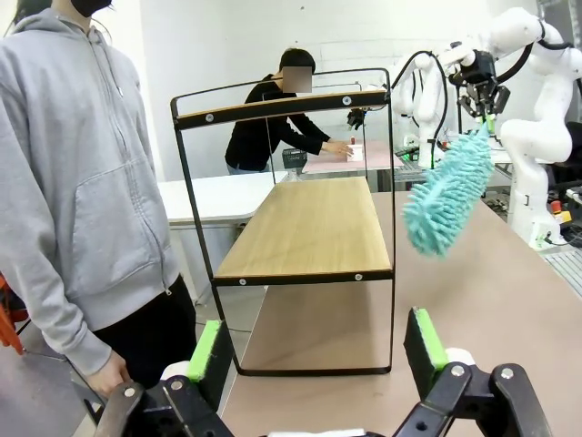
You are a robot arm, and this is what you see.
Would you say the spot at pixel <462, 171> lies more than 40in from where the camera is? Write 1 for yes and 0 for no. -> 0
Camera distance of the spot at pixel <294, 381>? -> 16.0in.
Verify: the spot at pixel <536, 229> has smaller depth from the camera than the spot at pixel <193, 147>. Write 1 for yes and 0 for no. -> 1
For this image, determine the depth of the spot at pixel <163, 14>. -> 65.7in.
So how far away from us is the spot at pixel <390, 223> in this picture? -> 32.9in.
What is the direct line distance between the spot at pixel <294, 381> and the spot at pixel <536, 229>? -> 34.2in.
Tell me how far into the scene the spot at pixel <246, 15> sits, measured from the camera. -> 111.9in.
Estimate the distance that separates the spot at pixel <390, 223> and the spot at pixel <193, 147>. -> 66.1in.
